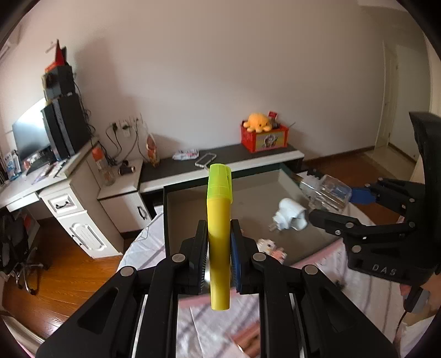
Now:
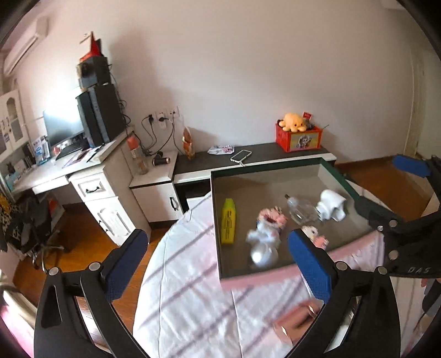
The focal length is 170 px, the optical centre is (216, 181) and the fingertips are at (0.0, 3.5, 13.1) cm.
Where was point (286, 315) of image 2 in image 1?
[246, 330]
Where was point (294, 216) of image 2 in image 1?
[251, 227]
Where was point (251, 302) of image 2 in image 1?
[209, 318]
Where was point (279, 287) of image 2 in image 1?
[237, 303]
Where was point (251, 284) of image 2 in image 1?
[208, 300]
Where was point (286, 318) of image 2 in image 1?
[245, 333]
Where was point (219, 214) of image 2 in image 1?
[173, 230]
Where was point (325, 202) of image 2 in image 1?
[283, 212]
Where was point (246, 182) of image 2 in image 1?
[201, 194]
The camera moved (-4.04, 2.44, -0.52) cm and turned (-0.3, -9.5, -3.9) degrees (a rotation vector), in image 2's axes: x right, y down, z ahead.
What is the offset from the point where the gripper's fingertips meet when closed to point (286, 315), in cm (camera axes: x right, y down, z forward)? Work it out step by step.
In image 1: (246, 330)
Lens distortion: too large to triangulate
Estimated depth ≈ 15.7 cm
Right of the camera ≈ 9.3 cm
Down from the camera ≈ 17.7 cm
From the fingertips = (right, down, depth) − fingertips = (9.3, 17.7, 15.7) − (0.0, 3.5, 13.1) = (9.3, 14.2, 2.6) cm
Is that point where the fingertips would close? no
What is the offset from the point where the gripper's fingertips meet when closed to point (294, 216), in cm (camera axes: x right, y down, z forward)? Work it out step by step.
In image 1: (251, 227)
Lens distortion: too large to triangulate
Estimated depth ≈ 28.6 cm
Right of the camera ≈ 14.4 cm
Down from the camera ≈ 6.4 cm
From the fingertips = (right, down, depth) − fingertips = (14.4, 6.4, 28.6) − (0.0, 3.5, 13.1) = (14.4, 2.9, 15.5) cm
Is that point where the fingertips would close? no
